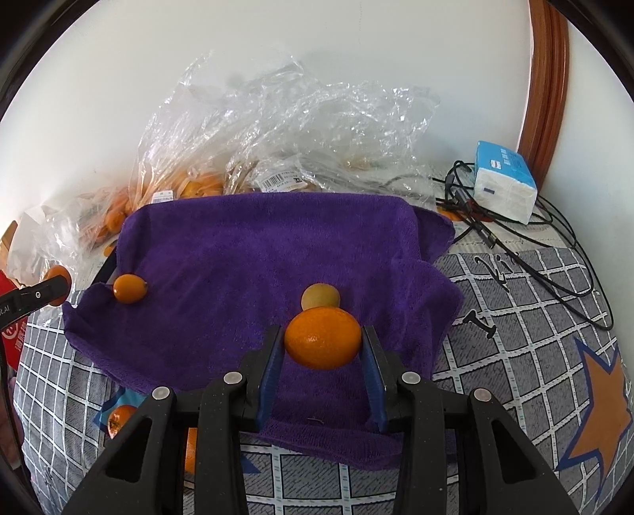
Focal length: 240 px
- i need the depth for the purple towel
A: 12.9 cm B: 22.1 cm
- B
- Tell me if the small orange fruit at (322, 338) is wider than 6.2 cm.
A: Yes B: No
- B
- Quick one: depth of the small orange fruit at (322, 338)?
A: 17.4 cm B: 10.1 cm C: 29.8 cm
- B
- how far is it the small orange fruit at (322, 338) to the purple towel at (228, 267)
A: 15.3 cm B: 22.3 cm
- A
